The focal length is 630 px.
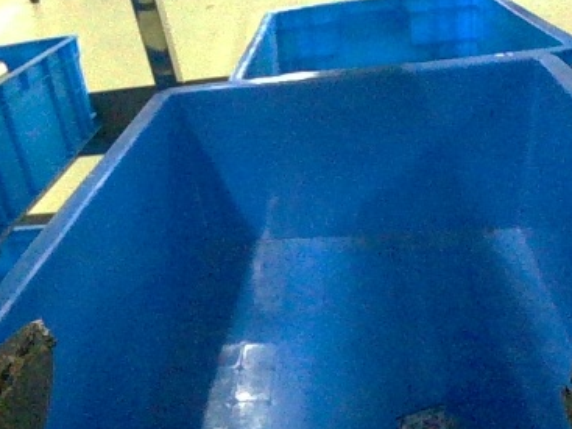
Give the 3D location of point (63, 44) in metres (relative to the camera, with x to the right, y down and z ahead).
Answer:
(-0.345, -0.263, 0.945)

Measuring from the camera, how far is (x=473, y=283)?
555 mm

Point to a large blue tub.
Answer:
(365, 77)

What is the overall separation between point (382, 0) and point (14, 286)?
0.779 meters

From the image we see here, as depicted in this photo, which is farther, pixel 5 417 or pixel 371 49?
pixel 371 49

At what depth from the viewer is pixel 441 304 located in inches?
21.12

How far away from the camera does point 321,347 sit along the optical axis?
20.03 inches

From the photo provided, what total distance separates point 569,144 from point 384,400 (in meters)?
0.230

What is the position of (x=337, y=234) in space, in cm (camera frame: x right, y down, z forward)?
(5.1, 2.0, 63.4)

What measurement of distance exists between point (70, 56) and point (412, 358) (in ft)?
2.435

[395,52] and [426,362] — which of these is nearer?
[426,362]

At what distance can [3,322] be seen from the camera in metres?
0.300

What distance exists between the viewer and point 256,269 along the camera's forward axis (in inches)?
23.79

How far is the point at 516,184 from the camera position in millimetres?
590

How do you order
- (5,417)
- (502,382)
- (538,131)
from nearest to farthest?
1. (5,417)
2. (502,382)
3. (538,131)

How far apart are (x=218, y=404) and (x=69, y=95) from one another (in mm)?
652

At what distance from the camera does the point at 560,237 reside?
0.499m

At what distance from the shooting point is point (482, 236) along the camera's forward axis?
1.991 ft
